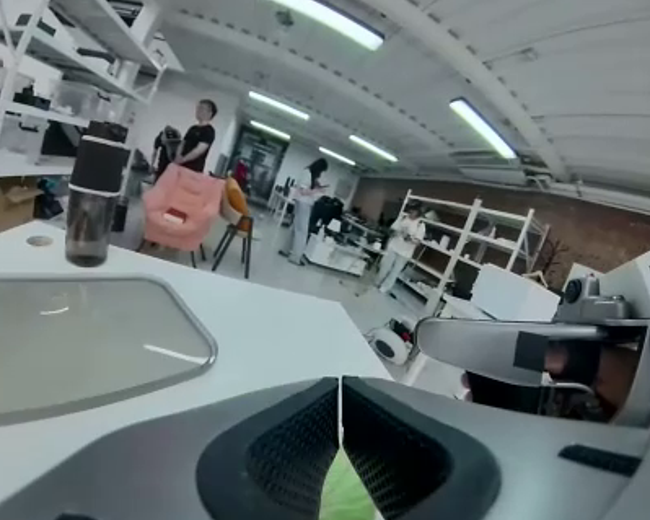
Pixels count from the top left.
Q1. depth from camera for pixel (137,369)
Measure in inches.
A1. 9.3

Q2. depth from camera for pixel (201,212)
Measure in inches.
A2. 82.4

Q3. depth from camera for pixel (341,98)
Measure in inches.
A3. 154.9

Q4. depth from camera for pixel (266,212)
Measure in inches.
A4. 222.5

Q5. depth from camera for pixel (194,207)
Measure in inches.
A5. 85.0

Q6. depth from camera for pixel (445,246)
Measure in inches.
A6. 160.5

